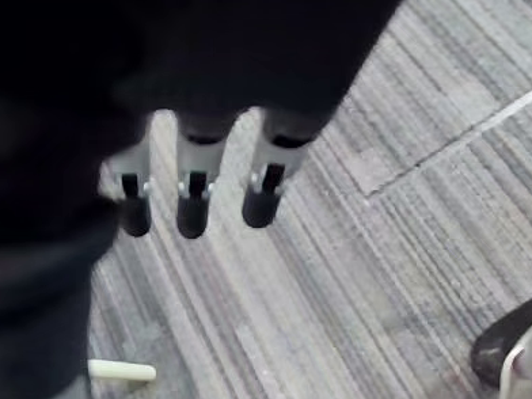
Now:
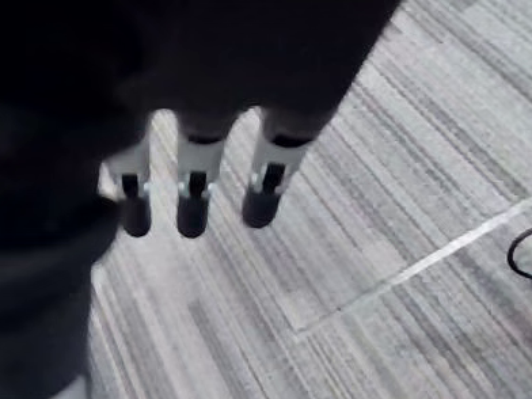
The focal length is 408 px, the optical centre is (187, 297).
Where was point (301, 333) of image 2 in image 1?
[373, 195]
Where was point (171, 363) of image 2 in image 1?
[220, 245]
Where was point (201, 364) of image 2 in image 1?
[254, 242]
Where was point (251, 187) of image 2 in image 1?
on the gripper
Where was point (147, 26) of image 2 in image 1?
on the gripper
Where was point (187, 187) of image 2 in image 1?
on the gripper
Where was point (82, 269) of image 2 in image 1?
on the gripper
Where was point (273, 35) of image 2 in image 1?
on the gripper
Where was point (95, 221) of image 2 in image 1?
on the gripper
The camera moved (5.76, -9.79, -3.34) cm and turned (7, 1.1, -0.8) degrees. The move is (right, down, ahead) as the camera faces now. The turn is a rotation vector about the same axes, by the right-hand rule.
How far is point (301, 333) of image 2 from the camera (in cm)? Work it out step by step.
Match in image 1: (373, 195)
Lens distortion: small
With the camera's turn undone = (373, 195) rotated by (-7, -1.1, 0.8) degrees = (361, 250)
Disparity in y = 250 − 333 = -83 px
Pixels from centre = 250 − 297 = -47 px
Depth = (focal length × move down − pixels from centre × move ahead) / disparity = (408 × (-9.79) − (-47) × (-3.34)) / (-83) = (-3994.32 − 156.98) / (-83) = -4151.3 / (-83) = 50.0 cm
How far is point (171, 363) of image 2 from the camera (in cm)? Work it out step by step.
Match in image 1: (220, 245)
Lens distortion: small
With the camera's turn undone = (220, 245) rotated by (-7, -1.1, 0.8) degrees = (212, 296)
Disparity in y = 296 − 363 = -67 px
Pixels from centre = 296 − 297 = -1 px
Depth = (focal length × move down − pixels from centre × move ahead) / disparity = (408 × (-9.79) − (-1) × (-3.34)) / (-67) = (-3994.32 − 3.34) / (-67) = -3997.66 / (-67) = 59.7 cm
